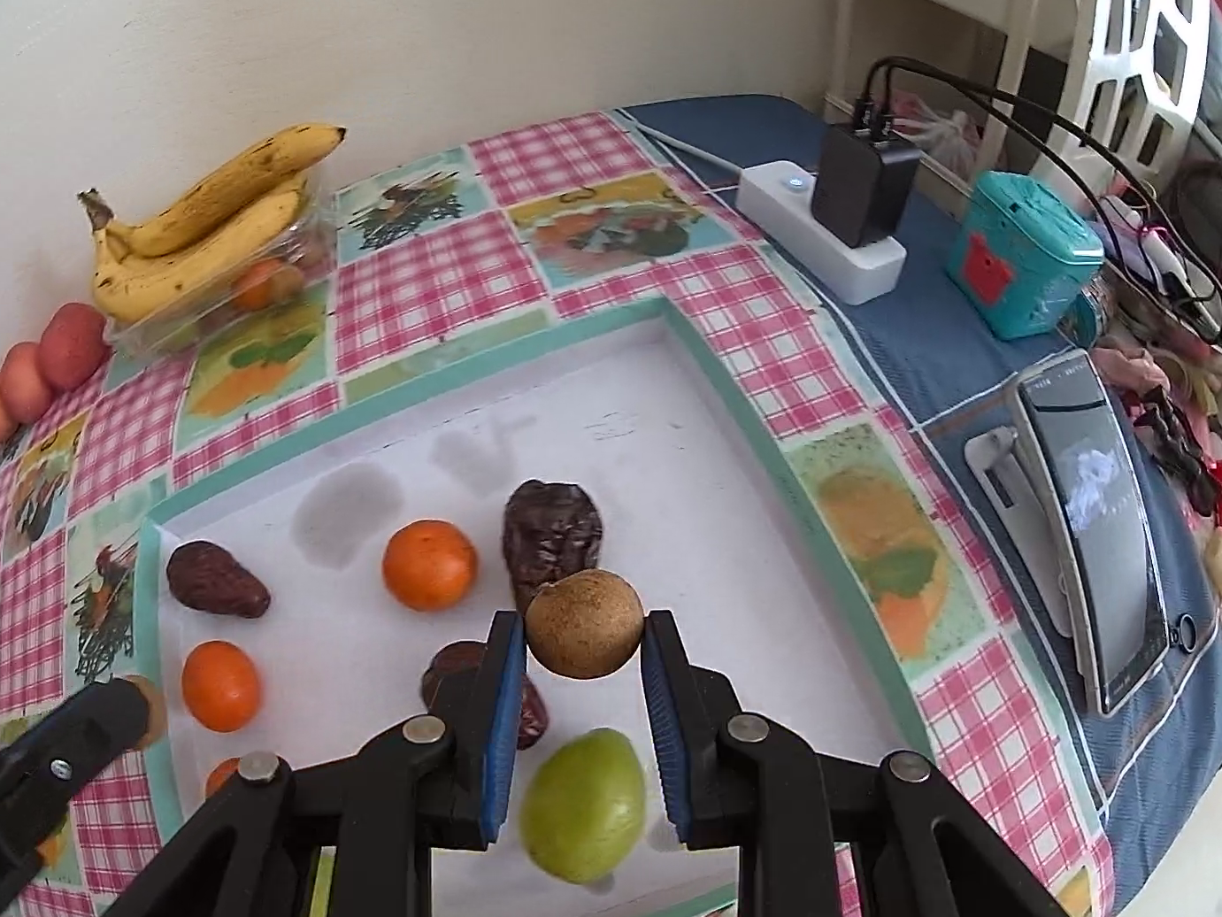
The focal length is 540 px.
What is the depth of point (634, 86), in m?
0.403
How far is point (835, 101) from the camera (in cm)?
41.4
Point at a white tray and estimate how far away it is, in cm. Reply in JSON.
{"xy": [621, 412], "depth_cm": 24.5}
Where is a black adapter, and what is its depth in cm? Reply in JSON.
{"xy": [867, 169], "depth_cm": 21.1}
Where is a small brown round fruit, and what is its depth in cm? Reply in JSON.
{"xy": [581, 620], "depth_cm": 11.1}
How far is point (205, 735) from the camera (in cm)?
19.0
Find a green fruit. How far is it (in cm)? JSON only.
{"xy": [581, 812], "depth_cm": 14.2}
